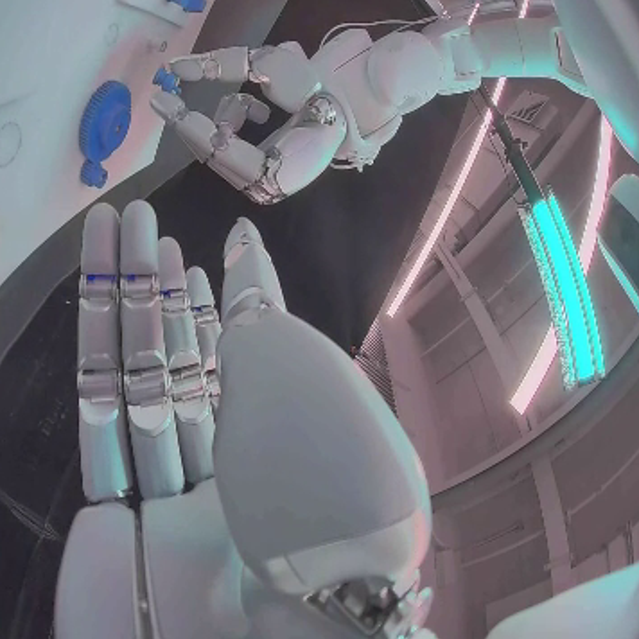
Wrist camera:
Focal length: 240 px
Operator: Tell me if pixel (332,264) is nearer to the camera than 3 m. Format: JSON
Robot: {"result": true}
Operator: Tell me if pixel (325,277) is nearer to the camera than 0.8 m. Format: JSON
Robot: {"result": false}
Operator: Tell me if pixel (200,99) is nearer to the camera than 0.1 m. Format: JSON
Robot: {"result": false}
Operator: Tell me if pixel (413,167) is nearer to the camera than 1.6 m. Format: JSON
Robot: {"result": true}
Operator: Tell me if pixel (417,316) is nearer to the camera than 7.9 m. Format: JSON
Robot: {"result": true}
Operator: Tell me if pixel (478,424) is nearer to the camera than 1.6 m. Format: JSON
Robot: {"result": false}
